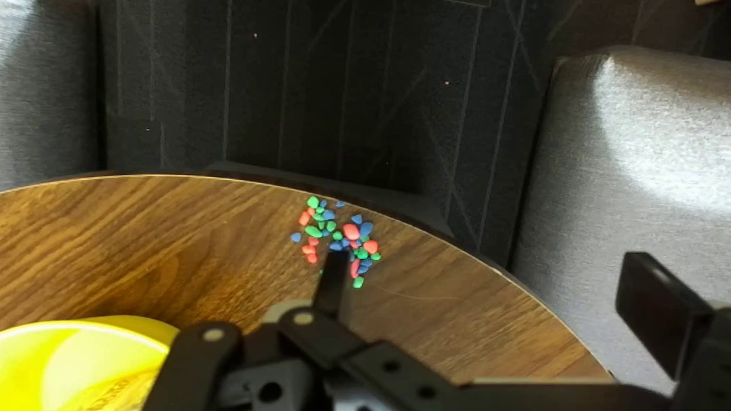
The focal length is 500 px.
Along the camera's viewing axis, the spot at (174, 76) is 1.27 metres out.
Along the camera's viewing axis, the spot at (566, 89) is 1.07 metres out.
The z-distance from the camera to the spot at (375, 93) is 1.27 metres.
